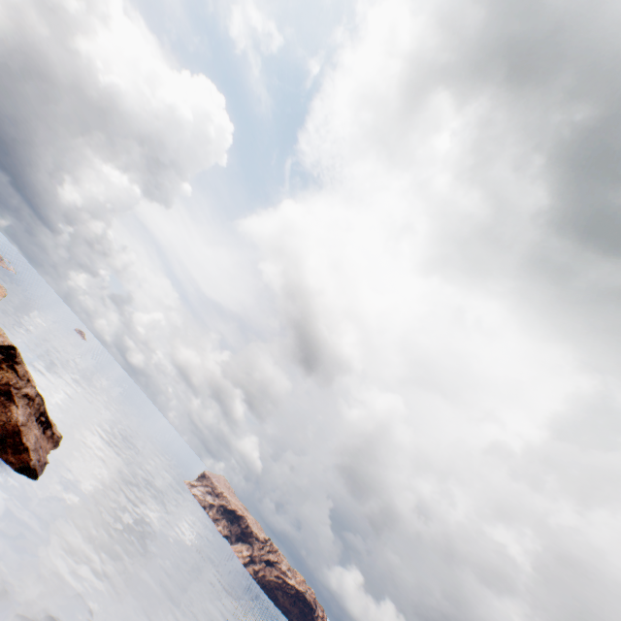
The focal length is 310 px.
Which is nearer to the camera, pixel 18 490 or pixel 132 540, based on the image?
pixel 18 490

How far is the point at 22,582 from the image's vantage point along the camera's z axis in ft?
112

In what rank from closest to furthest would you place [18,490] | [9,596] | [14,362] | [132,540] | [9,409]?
[9,596], [18,490], [9,409], [14,362], [132,540]

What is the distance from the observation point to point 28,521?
4212 cm

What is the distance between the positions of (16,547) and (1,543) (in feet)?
6.99

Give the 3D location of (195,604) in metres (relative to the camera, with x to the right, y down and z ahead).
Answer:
(-25.53, 65.17, 68.94)

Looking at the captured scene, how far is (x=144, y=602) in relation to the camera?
170 ft

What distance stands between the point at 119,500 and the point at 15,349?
4484 centimetres

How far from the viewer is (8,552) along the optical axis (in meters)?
35.5

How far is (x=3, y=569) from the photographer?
109 feet

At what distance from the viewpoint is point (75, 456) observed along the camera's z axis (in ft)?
232

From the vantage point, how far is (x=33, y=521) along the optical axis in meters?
42.9

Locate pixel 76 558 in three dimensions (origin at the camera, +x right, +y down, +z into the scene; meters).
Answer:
(-33.98, 35.95, 45.03)

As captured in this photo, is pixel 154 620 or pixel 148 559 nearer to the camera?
pixel 154 620

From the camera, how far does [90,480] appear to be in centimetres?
6844

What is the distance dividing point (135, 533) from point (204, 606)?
79.3ft

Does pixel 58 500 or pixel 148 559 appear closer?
pixel 58 500

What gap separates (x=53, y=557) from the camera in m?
41.2

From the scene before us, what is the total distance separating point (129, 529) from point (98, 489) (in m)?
11.0

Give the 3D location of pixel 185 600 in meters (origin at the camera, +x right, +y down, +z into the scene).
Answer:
(-26.53, 61.62, 66.06)

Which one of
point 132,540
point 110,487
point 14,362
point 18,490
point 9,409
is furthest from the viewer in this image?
point 110,487

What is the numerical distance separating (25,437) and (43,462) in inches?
331

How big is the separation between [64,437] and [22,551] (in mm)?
43276
